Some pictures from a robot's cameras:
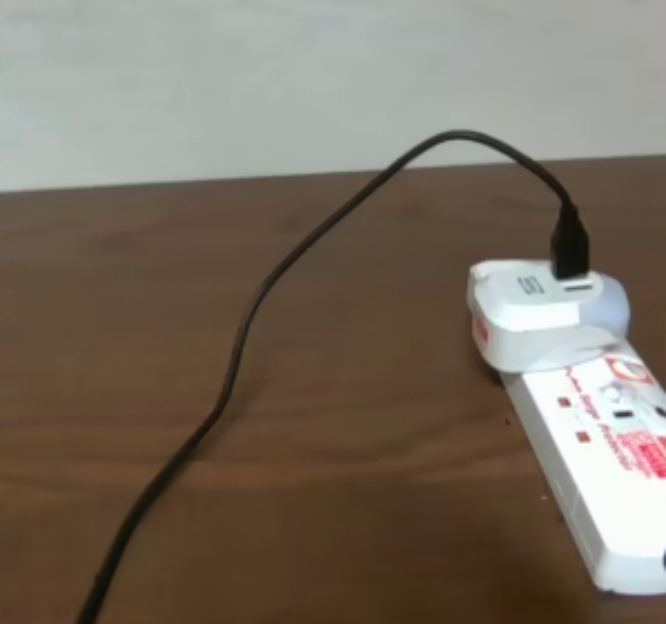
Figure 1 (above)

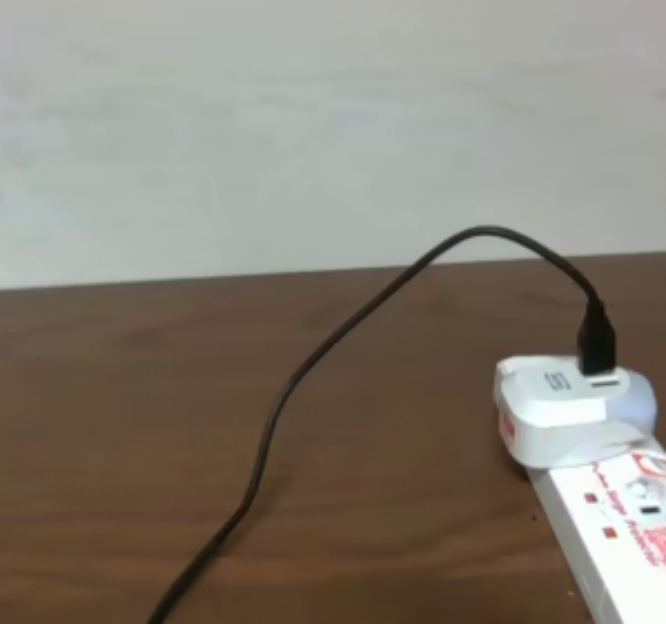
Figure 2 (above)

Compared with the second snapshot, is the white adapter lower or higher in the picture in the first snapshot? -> higher
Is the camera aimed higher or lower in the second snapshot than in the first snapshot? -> higher
